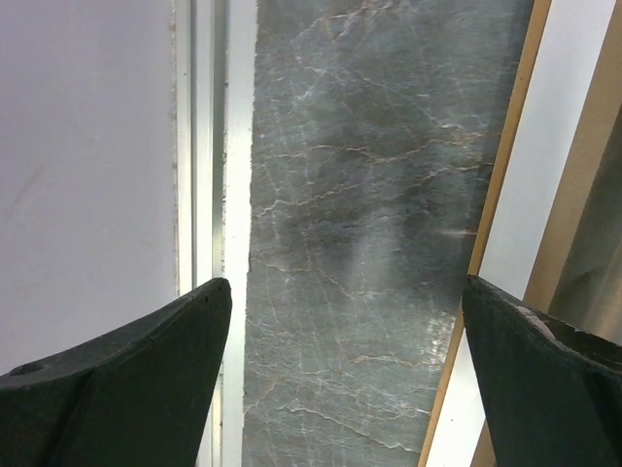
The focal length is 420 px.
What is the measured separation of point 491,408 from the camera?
0.116m

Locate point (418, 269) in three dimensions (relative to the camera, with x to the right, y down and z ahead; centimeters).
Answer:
(4.1, 1.4, 15.8)

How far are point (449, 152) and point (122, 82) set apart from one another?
16.9 centimetres

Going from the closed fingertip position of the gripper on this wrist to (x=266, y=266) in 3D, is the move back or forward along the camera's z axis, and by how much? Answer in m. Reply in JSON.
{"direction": "forward", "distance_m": 0.041}

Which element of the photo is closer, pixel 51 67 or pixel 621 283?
pixel 621 283

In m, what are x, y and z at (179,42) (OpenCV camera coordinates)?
(-0.071, -0.103, 0.234)

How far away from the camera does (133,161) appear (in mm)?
238

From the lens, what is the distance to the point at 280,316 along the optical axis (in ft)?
0.635

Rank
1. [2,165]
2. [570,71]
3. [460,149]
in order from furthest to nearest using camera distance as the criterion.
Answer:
[2,165], [460,149], [570,71]

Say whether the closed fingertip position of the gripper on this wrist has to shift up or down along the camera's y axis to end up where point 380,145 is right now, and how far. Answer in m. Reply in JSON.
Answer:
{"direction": "up", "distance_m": 0.052}

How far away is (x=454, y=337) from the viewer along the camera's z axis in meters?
0.158

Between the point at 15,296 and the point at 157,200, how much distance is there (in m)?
0.088

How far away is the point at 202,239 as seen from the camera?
0.227m

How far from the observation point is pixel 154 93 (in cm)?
23.8

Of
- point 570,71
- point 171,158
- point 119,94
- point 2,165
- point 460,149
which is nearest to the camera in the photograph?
point 570,71

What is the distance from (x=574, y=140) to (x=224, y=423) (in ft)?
0.778

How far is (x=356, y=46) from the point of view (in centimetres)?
14.9

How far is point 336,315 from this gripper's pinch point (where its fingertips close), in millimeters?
35

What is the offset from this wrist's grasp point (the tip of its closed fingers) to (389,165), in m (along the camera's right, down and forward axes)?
(0.017, -0.044, 0.005)

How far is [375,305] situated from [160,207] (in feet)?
0.508

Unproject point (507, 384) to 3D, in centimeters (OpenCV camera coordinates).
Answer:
(5.1, 3.9, 10.3)

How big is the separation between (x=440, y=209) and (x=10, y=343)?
0.640 feet

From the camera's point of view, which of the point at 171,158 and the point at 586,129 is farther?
the point at 171,158

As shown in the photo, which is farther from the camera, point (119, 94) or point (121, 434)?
point (119, 94)

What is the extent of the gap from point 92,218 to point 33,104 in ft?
0.195

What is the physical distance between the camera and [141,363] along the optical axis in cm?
8.8

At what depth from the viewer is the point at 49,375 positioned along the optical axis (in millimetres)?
74
